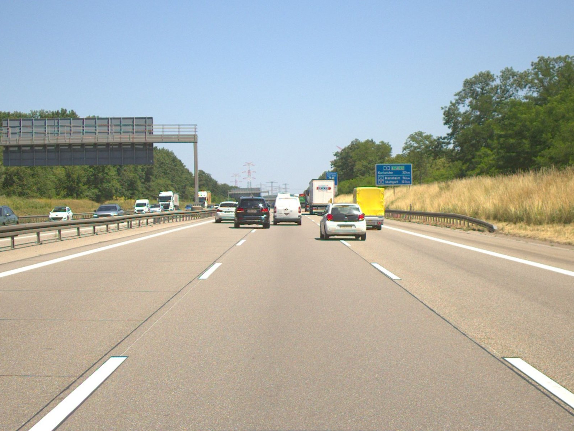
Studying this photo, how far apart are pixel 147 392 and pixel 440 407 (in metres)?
2.27

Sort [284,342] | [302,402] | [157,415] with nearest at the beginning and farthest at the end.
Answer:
1. [157,415]
2. [302,402]
3. [284,342]

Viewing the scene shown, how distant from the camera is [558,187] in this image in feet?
196

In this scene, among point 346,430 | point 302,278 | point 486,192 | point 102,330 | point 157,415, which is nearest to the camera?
point 346,430

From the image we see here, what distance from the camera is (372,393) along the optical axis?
9570 millimetres

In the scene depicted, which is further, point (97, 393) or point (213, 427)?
point (97, 393)

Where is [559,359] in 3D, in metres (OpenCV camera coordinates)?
(2.57, 1.35, 11.62)

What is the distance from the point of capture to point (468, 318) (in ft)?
51.0

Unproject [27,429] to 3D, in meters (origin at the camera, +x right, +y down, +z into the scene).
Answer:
(-1.68, 1.38, 8.00)

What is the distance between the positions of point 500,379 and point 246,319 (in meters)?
5.56

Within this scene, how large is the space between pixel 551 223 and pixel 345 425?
154 ft

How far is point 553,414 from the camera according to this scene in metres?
8.66

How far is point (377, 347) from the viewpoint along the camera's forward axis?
12.5 metres

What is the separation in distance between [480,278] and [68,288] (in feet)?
26.4

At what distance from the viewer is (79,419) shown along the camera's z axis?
841 cm

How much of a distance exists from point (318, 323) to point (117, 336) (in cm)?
264

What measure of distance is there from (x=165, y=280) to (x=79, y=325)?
8.03 metres

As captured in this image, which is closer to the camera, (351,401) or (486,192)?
(351,401)

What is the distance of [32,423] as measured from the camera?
832 cm

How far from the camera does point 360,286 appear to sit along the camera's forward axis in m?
21.3

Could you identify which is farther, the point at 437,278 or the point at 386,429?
the point at 437,278

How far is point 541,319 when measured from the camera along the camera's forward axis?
15.5 metres

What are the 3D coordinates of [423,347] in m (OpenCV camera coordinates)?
(1.39, 1.34, 12.50)
